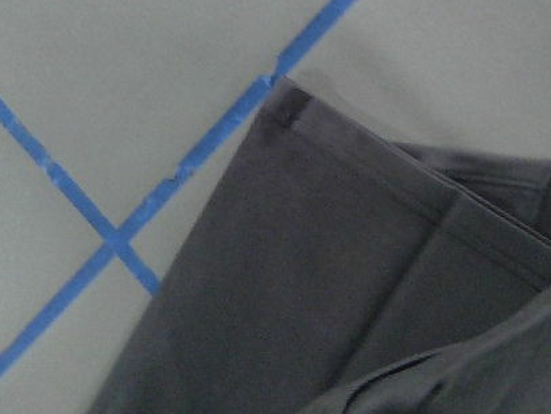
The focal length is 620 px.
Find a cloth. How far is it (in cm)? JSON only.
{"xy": [345, 252], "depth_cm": 30.6}
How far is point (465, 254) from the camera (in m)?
0.294
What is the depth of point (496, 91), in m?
0.283
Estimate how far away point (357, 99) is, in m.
0.300
